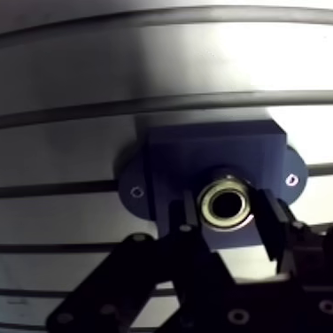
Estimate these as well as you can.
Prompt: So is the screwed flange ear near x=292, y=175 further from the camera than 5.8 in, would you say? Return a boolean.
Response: True

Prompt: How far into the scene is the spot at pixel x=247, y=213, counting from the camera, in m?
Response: 0.180 m

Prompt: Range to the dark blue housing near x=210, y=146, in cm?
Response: 17.8 cm

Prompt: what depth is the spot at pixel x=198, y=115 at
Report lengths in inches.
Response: 7.7 in

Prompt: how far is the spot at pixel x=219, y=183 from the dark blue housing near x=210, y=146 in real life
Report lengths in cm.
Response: 2.0 cm

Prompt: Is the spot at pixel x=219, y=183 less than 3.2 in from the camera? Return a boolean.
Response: False

